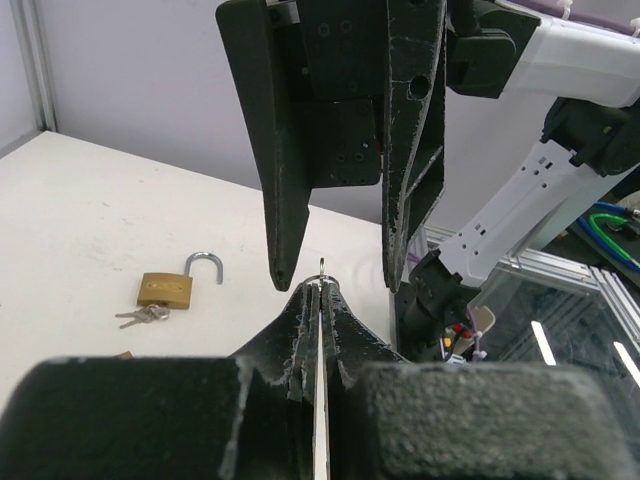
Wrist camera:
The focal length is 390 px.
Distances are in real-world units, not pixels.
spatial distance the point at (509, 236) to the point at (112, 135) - 77.1 centimeters
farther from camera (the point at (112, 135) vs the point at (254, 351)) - the point at (112, 135)
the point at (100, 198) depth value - 65.7 centimeters
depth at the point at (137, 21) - 66.7 centimeters
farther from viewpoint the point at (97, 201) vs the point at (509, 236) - the point at (97, 201)
